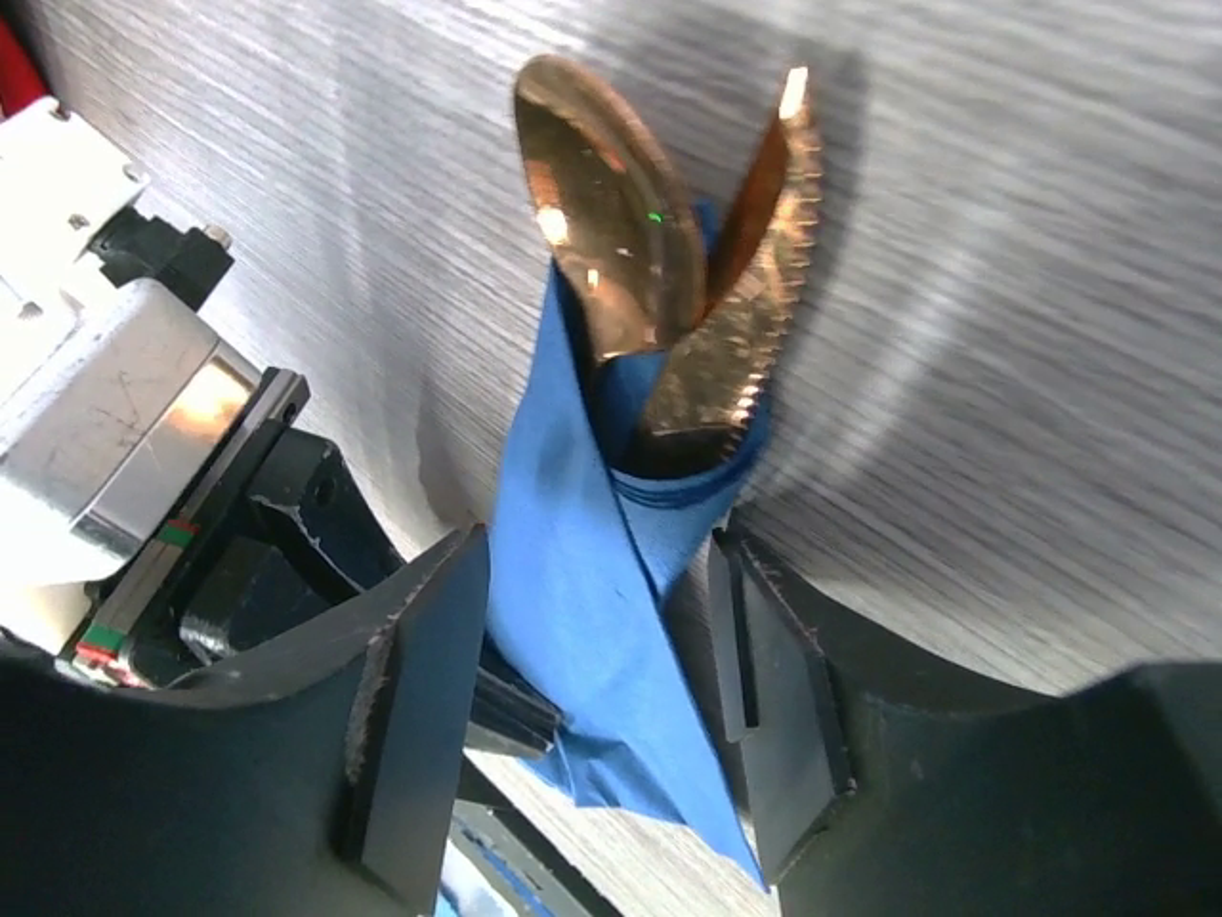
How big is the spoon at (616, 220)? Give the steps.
True span ≈ 4.5 cm
Edges: (553, 57), (667, 348)
Span in the image = √((667 − 553)² + (348 − 57)²) = 313 px
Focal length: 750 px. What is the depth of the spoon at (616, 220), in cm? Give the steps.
Distance = focal length × true span ÷ span in the image = 750 × 4.5 ÷ 313 = 10.8 cm
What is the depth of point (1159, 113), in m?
0.074
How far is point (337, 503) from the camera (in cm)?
17.6
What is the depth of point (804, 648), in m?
0.086
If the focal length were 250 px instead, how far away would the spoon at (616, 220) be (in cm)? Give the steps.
Distance = focal length × true span ÷ span in the image = 250 × 4.5 ÷ 313 = 3.6 cm
